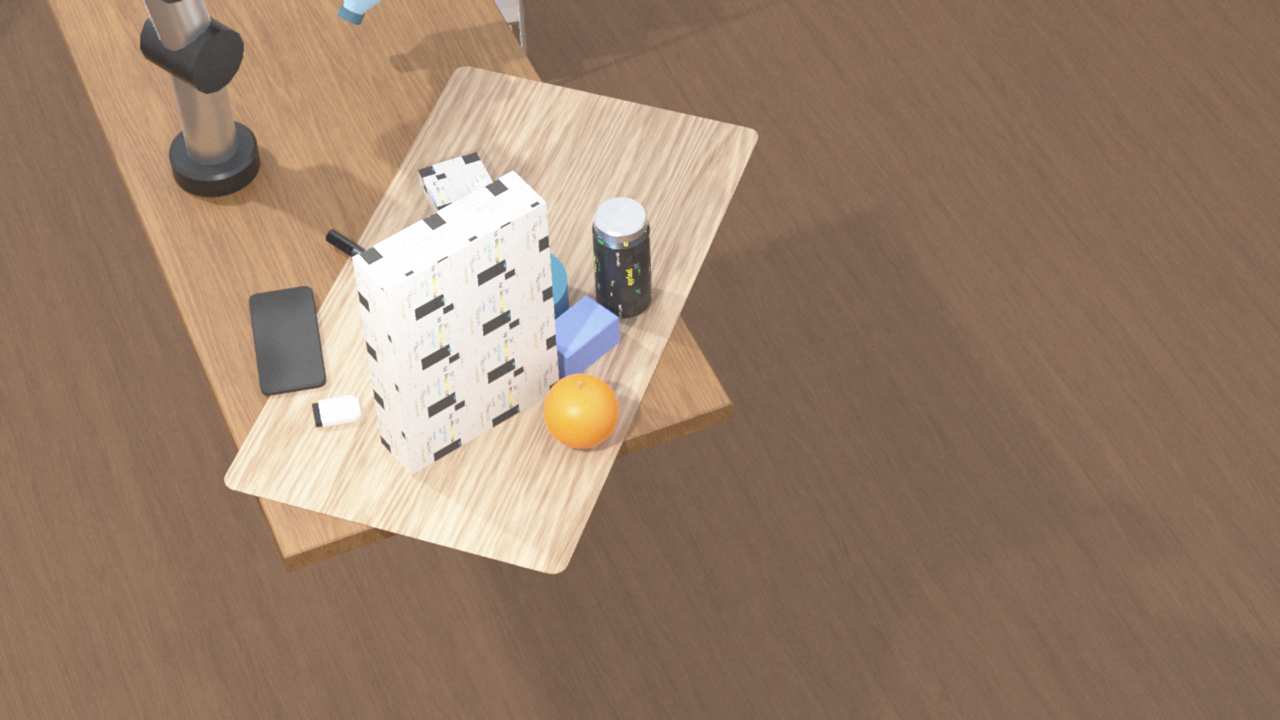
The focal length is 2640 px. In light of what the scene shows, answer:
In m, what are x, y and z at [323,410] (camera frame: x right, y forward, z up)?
(-0.338, 2.818, -0.054)

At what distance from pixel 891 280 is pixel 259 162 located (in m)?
1.346

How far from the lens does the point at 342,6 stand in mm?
3137

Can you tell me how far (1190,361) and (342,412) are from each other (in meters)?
1.650

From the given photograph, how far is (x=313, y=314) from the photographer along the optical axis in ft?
9.557

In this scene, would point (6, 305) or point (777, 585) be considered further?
point (6, 305)

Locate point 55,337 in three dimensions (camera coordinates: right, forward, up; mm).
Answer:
(-904, 4085, 35)

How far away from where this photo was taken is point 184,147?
3.055m

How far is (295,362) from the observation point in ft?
9.407

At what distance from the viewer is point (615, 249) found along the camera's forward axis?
2819 mm

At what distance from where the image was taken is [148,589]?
3.763 m

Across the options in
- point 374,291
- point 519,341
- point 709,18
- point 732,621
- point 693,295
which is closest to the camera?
point 374,291

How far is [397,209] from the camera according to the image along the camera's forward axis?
3.028 m

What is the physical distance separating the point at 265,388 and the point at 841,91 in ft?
5.882

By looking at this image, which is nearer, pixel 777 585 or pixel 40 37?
pixel 777 585

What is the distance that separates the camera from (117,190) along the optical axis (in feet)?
14.084

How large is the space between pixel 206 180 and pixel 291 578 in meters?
0.908
